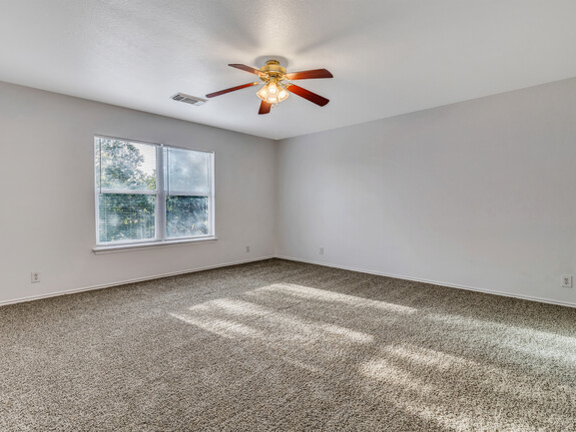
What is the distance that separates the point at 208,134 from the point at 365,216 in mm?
3065

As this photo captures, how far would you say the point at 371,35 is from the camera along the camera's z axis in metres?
2.47

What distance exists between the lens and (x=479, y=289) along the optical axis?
4026 millimetres

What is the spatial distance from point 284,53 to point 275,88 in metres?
0.31

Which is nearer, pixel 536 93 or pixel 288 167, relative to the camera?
pixel 536 93

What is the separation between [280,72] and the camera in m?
2.82

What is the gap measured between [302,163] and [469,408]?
4.83 m

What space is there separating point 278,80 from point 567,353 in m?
3.33

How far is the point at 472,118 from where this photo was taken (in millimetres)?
4019

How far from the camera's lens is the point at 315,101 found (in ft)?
10.1

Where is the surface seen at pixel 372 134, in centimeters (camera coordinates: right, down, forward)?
(139, -134, 500)

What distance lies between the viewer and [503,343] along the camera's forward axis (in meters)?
2.58

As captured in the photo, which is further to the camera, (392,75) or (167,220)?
(167,220)

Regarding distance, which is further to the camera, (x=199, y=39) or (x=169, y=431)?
(x=199, y=39)

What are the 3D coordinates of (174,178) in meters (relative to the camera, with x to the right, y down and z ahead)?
(-1.85, -0.62, 4.91)

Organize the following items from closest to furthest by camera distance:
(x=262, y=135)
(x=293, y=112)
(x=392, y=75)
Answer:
(x=392, y=75) < (x=293, y=112) < (x=262, y=135)

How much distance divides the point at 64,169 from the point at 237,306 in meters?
2.79

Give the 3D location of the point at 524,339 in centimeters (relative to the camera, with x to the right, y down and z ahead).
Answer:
(205, 107, 265)

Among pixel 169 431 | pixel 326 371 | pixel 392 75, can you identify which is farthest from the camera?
pixel 392 75

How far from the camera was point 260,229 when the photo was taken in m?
6.22

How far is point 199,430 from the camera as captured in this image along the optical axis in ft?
5.07

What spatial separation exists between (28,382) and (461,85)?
15.6 feet

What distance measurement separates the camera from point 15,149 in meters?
3.46
